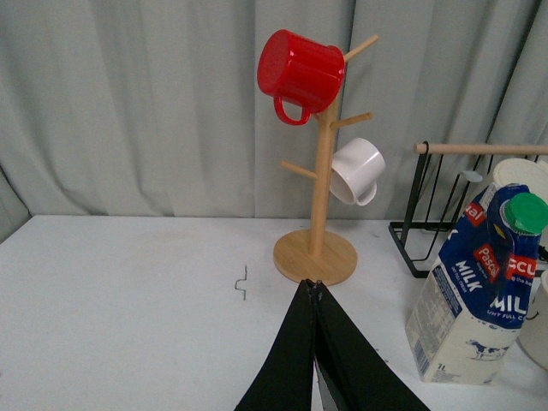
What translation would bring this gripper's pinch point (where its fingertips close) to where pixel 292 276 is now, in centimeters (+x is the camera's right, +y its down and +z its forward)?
(1.7, 6.9, 37.2)

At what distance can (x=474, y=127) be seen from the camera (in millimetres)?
504

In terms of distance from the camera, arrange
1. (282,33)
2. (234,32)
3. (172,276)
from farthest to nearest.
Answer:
1. (172,276)
2. (234,32)
3. (282,33)

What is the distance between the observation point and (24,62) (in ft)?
1.470

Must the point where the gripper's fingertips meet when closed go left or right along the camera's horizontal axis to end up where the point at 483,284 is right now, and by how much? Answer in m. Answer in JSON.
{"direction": "right", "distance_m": 0.174}

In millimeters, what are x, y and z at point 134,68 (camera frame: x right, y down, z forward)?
(-188, -191, 455)

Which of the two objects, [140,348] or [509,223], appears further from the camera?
[140,348]

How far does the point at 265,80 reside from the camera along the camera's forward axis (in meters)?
0.355

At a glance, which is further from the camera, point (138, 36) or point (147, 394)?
point (138, 36)

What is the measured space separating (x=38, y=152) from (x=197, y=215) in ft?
0.855

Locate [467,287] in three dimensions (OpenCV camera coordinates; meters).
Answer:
(0.174, 0.069, 0.305)

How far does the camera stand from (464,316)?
29.2 centimetres

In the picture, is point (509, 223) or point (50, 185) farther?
point (50, 185)

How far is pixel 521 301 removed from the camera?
26.4 cm

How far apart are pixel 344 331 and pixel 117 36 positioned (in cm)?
48.2

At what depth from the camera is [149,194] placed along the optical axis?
0.579 meters

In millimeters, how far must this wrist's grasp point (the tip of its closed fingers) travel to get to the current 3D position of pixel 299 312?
20

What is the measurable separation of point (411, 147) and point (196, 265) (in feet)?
1.230

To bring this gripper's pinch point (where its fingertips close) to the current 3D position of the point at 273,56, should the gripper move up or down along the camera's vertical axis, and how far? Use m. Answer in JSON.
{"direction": "up", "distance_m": 0.177}

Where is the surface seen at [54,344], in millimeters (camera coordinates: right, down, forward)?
(-248, 151, 383)

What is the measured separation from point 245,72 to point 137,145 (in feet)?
0.655

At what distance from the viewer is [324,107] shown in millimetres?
371

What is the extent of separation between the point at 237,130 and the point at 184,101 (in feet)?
0.275

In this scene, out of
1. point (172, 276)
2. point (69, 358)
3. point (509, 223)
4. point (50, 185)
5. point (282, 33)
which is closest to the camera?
point (509, 223)

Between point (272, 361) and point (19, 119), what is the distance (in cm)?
57.2

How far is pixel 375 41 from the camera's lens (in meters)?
0.401

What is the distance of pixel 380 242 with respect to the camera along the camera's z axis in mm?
564
